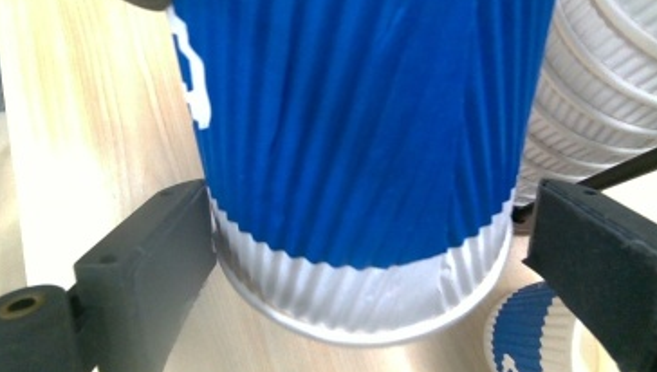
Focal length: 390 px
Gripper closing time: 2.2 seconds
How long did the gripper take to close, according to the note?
The gripper took 2.2 seconds to close.
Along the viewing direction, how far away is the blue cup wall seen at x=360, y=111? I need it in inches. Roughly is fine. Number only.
2
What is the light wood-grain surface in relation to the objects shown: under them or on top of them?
Under them
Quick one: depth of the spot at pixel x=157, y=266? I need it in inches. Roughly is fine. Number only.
3
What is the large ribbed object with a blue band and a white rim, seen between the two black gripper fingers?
It is a ribbed paper cup.
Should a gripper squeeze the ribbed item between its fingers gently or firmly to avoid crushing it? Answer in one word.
Gently
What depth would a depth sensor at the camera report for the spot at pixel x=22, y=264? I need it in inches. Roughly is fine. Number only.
11
